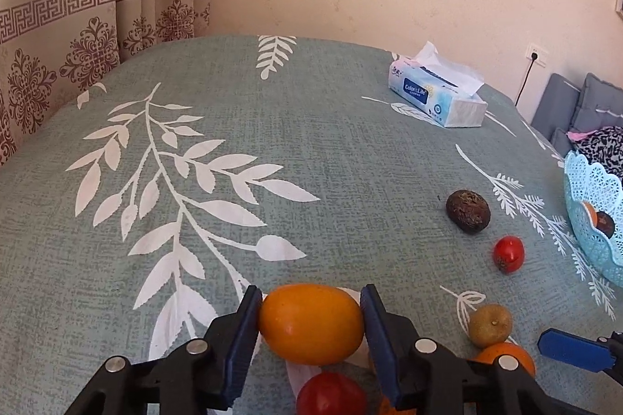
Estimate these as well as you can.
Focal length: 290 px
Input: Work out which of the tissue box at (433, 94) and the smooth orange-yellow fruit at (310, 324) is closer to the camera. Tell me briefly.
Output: Pretty sure it's the smooth orange-yellow fruit.
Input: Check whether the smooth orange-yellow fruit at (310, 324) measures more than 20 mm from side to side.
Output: Yes
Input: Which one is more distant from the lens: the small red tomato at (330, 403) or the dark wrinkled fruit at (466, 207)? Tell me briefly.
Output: The dark wrinkled fruit is farther.
